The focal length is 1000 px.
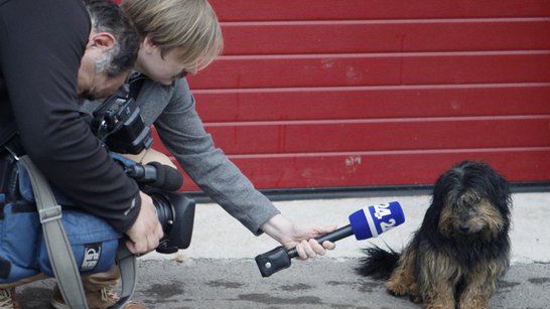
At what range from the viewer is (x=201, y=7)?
3238 mm

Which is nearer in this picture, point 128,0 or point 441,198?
point 128,0

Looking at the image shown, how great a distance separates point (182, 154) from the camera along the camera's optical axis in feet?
12.3

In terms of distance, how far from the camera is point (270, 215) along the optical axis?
11.9 ft

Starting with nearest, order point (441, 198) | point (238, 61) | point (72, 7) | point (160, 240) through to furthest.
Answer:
point (72, 7)
point (160, 240)
point (441, 198)
point (238, 61)

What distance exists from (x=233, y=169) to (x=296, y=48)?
80.5 inches

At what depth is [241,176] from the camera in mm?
3698

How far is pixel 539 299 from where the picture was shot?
4.75m

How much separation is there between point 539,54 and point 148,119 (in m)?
2.97

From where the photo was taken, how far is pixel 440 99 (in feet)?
18.9

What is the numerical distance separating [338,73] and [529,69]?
1103 mm

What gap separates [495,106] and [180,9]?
305 cm

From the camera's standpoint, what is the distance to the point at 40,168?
8.83ft

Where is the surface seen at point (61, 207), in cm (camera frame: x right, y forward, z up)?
(-61, 284, -15)

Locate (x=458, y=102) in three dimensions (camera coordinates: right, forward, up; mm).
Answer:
(1056, 5778, 301)

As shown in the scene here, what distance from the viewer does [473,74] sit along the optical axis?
5.76m

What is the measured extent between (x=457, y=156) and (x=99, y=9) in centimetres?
338

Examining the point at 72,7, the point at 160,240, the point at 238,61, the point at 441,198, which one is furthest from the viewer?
the point at 238,61

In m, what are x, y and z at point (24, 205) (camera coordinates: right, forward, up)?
(-0.71, 2.80, -0.15)

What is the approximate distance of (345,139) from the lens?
18.9 ft

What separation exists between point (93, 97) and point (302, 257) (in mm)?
920

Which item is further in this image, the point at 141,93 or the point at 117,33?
the point at 141,93

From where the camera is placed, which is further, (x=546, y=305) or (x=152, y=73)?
(x=546, y=305)
